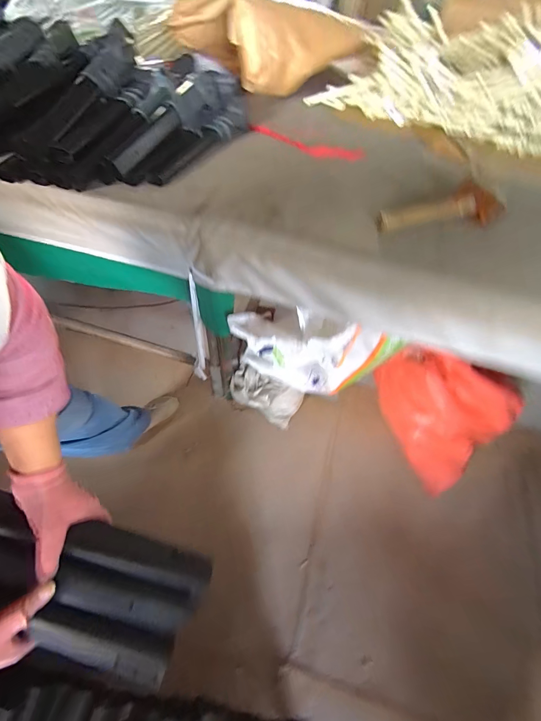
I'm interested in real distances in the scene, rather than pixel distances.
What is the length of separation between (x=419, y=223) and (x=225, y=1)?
0.786m

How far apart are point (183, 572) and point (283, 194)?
69.1 cm

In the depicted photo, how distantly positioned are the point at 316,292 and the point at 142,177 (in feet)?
1.549

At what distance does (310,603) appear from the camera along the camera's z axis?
88.7 cm

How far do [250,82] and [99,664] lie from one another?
48.72 inches

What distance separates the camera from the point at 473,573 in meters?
0.993

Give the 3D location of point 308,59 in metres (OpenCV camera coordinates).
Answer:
(0.113, -0.908, 0.940)

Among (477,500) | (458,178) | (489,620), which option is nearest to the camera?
(458,178)

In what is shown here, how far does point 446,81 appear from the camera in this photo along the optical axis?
0.847 meters

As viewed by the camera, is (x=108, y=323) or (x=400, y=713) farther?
(x=108, y=323)

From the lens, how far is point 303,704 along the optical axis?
2.561ft

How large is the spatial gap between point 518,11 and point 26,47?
1632 mm

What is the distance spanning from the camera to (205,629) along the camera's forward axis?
33.70 inches

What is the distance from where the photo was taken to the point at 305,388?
43.62 inches

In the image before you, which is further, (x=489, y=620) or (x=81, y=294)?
(x=81, y=294)

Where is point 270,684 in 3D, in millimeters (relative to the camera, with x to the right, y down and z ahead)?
(1, 820, 789)

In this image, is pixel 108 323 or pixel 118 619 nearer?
pixel 118 619

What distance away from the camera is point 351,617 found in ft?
2.816

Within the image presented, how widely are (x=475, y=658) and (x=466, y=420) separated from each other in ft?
2.092

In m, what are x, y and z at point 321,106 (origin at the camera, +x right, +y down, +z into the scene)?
(0.154, -0.772, 0.946)

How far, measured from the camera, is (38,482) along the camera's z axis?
1.189 feet

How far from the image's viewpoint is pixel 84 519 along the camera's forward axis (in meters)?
0.400

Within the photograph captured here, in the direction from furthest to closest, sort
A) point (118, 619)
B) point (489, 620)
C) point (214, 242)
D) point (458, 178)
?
point (489, 620) → point (458, 178) → point (214, 242) → point (118, 619)
